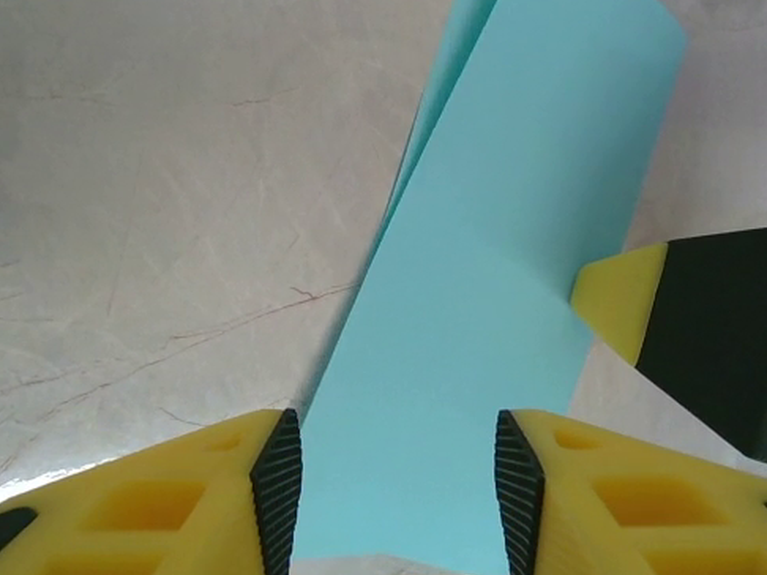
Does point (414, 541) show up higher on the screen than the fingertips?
no
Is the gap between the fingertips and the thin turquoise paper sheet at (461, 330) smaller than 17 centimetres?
yes
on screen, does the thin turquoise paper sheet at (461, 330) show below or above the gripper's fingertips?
above
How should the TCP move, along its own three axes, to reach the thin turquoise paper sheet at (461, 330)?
right by 2.2 centimetres; down by 5.1 centimetres; forward by 9.3 centimetres
